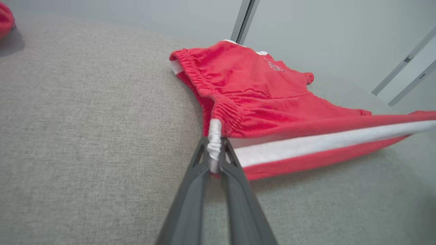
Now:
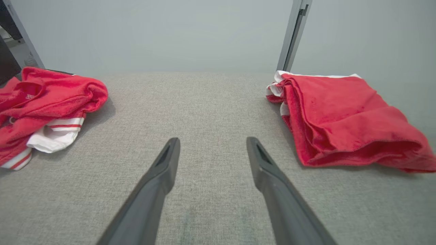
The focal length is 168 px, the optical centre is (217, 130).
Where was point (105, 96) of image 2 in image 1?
[8, 21]
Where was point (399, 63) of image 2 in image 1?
[329, 60]
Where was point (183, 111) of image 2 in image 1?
[114, 57]
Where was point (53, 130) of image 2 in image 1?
out of view
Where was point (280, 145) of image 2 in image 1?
hidden
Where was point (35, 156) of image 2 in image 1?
out of view
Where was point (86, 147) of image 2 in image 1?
out of view
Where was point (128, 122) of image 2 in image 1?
[40, 59]
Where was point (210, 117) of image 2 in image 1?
[147, 67]
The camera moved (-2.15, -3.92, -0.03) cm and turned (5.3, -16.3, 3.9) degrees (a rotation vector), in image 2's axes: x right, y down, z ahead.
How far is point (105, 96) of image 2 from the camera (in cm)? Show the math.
In image 1: (8, 21)
Lens distortion: too large to triangulate
Depth ≈ 23.1 cm
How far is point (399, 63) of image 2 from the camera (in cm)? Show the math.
In image 1: (329, 60)
Lens distortion: too large to triangulate
Depth ≈ 67.9 cm
